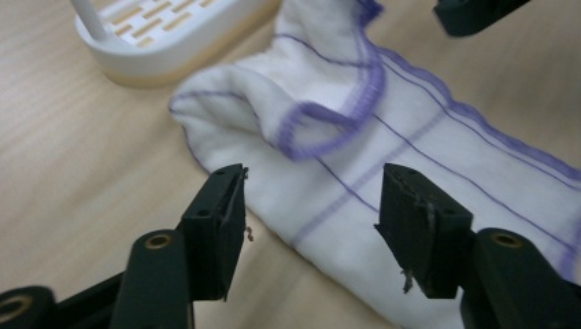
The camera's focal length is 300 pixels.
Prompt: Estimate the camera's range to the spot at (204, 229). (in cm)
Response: 6.6 cm

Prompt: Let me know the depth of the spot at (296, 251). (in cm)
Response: 13.3 cm

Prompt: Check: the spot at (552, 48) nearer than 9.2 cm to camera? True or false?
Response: false

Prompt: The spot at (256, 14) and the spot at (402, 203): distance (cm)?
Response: 17.2 cm

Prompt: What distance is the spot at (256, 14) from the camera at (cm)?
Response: 20.1 cm

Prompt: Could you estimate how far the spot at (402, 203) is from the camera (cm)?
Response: 8.4 cm

